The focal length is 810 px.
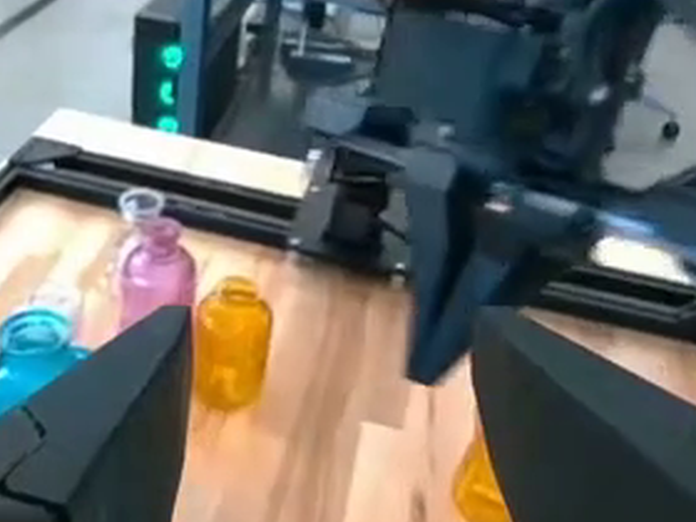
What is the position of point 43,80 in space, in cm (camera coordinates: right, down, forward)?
(-118.1, -69.7, 298.6)

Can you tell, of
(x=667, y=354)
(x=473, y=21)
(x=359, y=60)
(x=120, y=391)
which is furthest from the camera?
(x=359, y=60)

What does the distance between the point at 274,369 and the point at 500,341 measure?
1.966 feet

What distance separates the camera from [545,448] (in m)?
0.089

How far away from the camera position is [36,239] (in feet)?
2.535

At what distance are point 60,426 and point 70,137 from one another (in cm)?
92.5

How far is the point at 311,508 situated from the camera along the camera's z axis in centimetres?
58.4

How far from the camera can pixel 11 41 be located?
127.33 inches

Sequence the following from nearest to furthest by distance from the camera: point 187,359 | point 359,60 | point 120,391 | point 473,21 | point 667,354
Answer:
point 120,391 → point 187,359 → point 473,21 → point 667,354 → point 359,60

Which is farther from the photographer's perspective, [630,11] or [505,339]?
[630,11]

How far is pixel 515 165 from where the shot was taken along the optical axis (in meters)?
0.300

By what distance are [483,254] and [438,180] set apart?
0.106 ft

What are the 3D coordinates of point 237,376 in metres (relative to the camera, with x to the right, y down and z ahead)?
(-0.088, 0.090, 0.633)

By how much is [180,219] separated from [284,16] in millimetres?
2444

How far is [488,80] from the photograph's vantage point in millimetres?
251

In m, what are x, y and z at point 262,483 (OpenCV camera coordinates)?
(-0.063, 0.161, 0.593)

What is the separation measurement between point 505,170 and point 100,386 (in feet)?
0.795

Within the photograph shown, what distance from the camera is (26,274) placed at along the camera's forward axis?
72.9cm

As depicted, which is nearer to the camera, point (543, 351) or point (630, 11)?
point (543, 351)

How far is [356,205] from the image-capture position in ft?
2.660

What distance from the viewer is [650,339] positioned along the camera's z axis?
31.92 inches

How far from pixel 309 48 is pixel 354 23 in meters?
0.336

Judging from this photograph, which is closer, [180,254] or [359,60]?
[180,254]
